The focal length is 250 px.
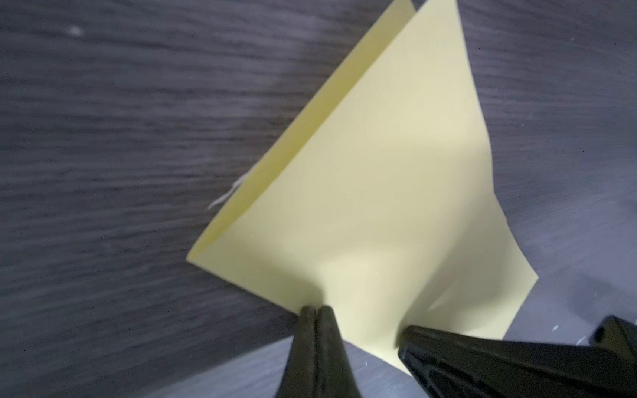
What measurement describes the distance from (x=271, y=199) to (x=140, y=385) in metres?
0.066

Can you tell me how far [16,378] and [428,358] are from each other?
13.7cm

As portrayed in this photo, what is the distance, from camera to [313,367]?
0.069 meters

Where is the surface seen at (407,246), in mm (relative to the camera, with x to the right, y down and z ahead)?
(39, 19, 111)

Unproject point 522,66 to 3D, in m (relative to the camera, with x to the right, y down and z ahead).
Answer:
(0.089, -0.054, 0.108)

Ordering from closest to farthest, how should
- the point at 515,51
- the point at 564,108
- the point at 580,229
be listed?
the point at 515,51
the point at 564,108
the point at 580,229

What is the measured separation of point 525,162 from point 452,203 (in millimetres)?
57

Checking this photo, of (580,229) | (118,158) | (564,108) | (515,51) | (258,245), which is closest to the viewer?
(118,158)

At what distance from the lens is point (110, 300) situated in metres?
0.066

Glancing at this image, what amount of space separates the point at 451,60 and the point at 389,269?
0.263 feet

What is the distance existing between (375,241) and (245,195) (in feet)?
0.181

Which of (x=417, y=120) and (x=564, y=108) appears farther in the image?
(x=564, y=108)

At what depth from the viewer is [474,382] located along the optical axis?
0.101 m

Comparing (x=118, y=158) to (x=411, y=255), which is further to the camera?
(x=411, y=255)

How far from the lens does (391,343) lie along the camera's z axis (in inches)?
5.19

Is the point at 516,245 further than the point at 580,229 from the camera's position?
No

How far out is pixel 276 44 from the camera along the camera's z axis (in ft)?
0.204

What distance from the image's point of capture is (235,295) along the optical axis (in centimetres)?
8.3

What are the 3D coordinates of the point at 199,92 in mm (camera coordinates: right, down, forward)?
(-29, -24, 59)

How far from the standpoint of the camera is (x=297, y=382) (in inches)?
2.52

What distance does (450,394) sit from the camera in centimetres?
10.9

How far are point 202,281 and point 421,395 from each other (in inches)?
6.55

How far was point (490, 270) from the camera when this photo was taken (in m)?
0.154
